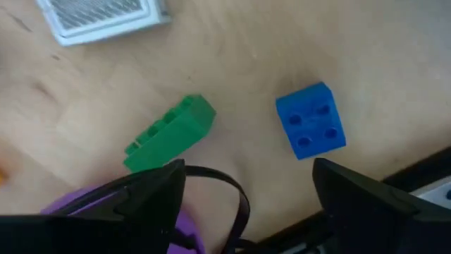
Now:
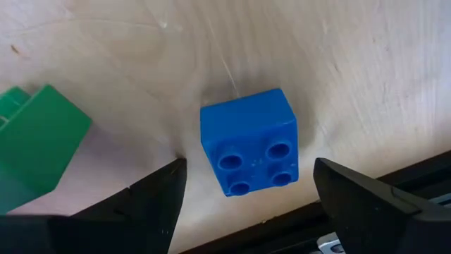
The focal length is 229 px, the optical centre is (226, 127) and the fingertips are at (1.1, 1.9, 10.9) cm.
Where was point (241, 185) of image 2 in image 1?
[304, 138]
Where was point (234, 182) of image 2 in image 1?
[299, 136]
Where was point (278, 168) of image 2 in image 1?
[326, 124]
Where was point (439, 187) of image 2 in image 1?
out of view
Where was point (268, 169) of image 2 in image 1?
[319, 126]
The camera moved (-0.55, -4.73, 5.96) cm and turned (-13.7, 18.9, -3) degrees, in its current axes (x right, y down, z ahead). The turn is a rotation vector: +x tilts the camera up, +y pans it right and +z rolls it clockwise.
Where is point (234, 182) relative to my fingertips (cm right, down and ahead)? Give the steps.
Match in image 1: (299, 136)
Lens distortion: small
Without the rotation = (299, 136) rotated by (13.7, -18.9, 3) degrees = (222, 83)
Parallax in y = 83 − 182 = -99 px
Pixels from centre = 83 − 127 = -44 px
Depth = (focal length × move down − pixels from centre × move ahead) ÷ parallax = (229 × (-4.73) − (-44) × 5.96) ÷ (-99) = (-1083.17 − (-262.24)) ÷ (-99) = -820.93 ÷ (-99) = 8.3 cm
Right of the camera = (x − centre x) × depth ÷ focal length = (234 − 226) × 8.3 ÷ 229 = 0.3 cm
Down from the camera = (y − centre y) × depth ÷ focal length = (182 − 127) × 8.3 ÷ 229 = 2.0 cm
Offset = (right, down, depth) − fingertips = (0.3, 2.0, 8.3) − (1.1, 1.9, 10.9) = (-0.8, 0.1, -2.6) cm
Is that point where the fingertips would close? maybe
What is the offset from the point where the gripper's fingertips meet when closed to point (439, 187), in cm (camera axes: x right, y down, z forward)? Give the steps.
Match in image 1: out of view, so can't triangulate
Depth by eye ≈ 12.5 cm
Right of the camera ≈ 11.8 cm
Down from the camera ≈ 3.3 cm
Offset = (right, down, depth) − fingertips = (11.8, 3.3, 12.5) − (1.1, 1.9, 10.9) = (10.7, 1.4, 1.6) cm
Is that point where the fingertips would close? no
